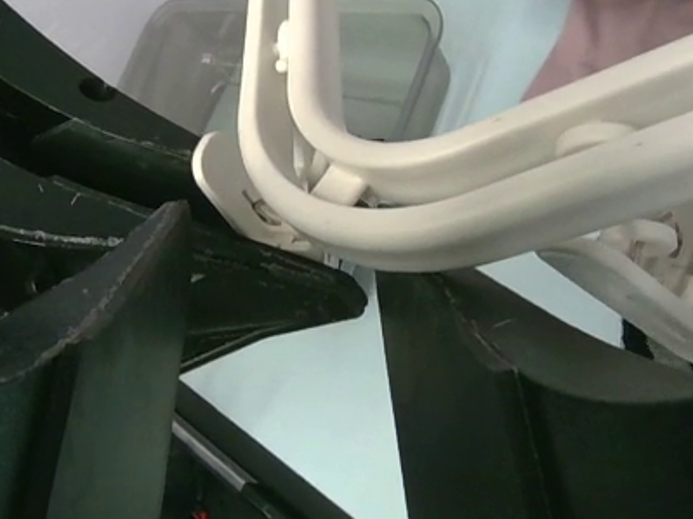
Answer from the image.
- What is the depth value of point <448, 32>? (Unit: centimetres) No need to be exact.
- 72 cm
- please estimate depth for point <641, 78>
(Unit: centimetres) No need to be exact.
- 10 cm
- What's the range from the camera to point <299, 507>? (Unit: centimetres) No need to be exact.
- 62 cm
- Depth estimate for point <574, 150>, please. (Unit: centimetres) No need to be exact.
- 11 cm
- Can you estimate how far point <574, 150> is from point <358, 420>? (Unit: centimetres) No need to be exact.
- 54 cm
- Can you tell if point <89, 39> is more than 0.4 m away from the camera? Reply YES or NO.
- YES
